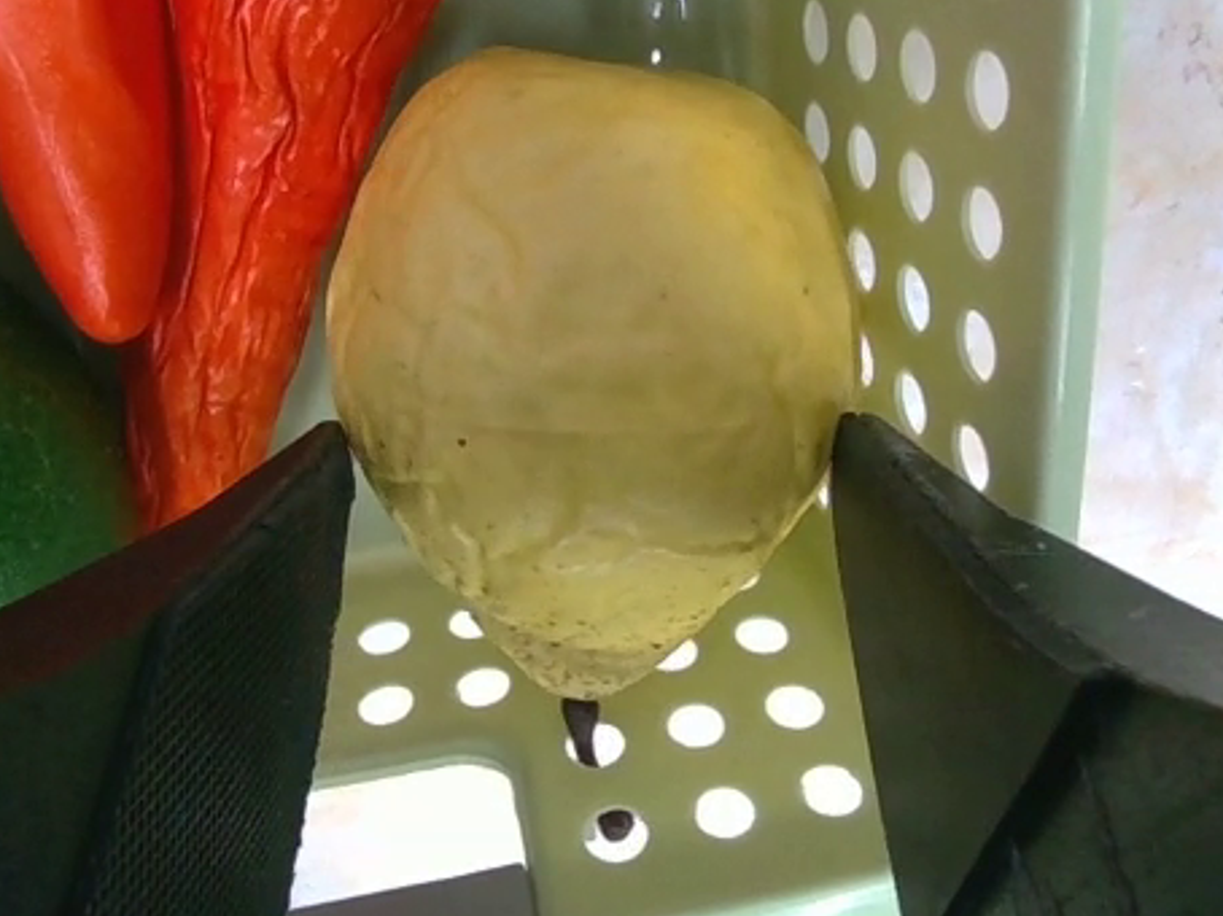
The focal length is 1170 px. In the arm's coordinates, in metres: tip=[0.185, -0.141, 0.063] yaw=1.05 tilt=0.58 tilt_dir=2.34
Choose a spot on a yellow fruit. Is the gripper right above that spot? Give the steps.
Yellow fruit: at (580, 268)
Spot straight below the gripper: (598, 445)
Error right in the picture ~ -0.005 m
Error up in the picture ~ 0.028 m
Picture right, in the arm's axes = (cos(yaw), sin(yaw)) = (cos(1.05), sin(1.05)) = (0.498, 0.867)
Picture up, in the arm's axes = (-sin(yaw), cos(yaw)) = (-0.867, 0.498)
Move = error right * picture right + error up * picture up = -0.005 * (0.498, 0.867) + 0.028 * (-0.867, 0.498) = (-0.027, 0.010) m
New position = tip + move = (0.185, -0.141) + (-0.027, 0.010) = (0.158, -0.131) m
Distance to move = sqrt((-0.027)**2 + 0.010**2) = 0.029 m
Lined up (within 0.02 m)? 0.029 >= 0.02, so no
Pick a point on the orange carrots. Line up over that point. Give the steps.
Orange carrots: at (138, 52)
Spot straight below the gripper: (598, 445)
Error right in the picture ~ -0.054 m
Error up in the picture ~ 0.048 m
Picture right, in the arm's axes = (cos(yaw), sin(yaw)) = (cos(1.05), sin(1.05)) = (0.498, 0.867)
Picture up, in the arm's axes = (-sin(yaw), cos(yaw)) = (-0.867, 0.498)
Move = error right * picture right + error up * picture up = -0.054 * (0.498, 0.867) + 0.048 * (-0.867, 0.498) = (-0.069, -0.023) m
New position = tip + move = (0.185, -0.141) + (-0.069, -0.023) = (0.116, -0.164) m
Distance to move = sqrt((-0.069)**2 + (-0.023)**2) = 0.073 m
Lined up before the move (within 0.02 m)? 0.073 >= 0.02, so no
